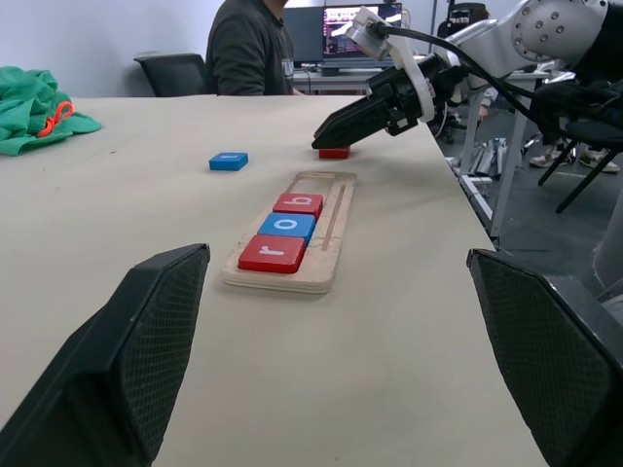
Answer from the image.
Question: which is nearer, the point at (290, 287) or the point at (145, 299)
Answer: The point at (145, 299) is nearer the lens.

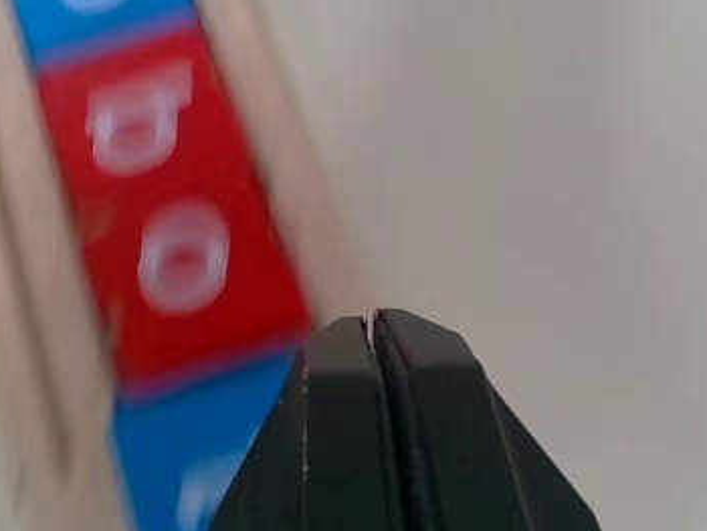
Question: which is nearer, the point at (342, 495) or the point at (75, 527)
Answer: The point at (342, 495) is nearer the lens.

